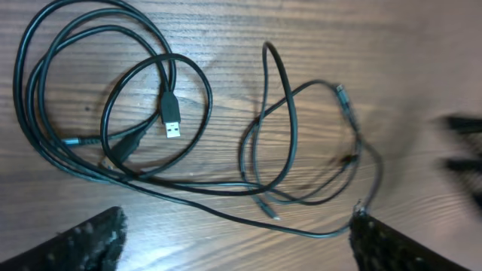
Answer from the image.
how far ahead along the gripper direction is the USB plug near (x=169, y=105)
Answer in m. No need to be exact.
0.14
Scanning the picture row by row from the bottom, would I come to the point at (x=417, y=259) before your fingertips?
yes
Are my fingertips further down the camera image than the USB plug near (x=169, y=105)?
yes
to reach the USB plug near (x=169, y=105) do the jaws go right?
no
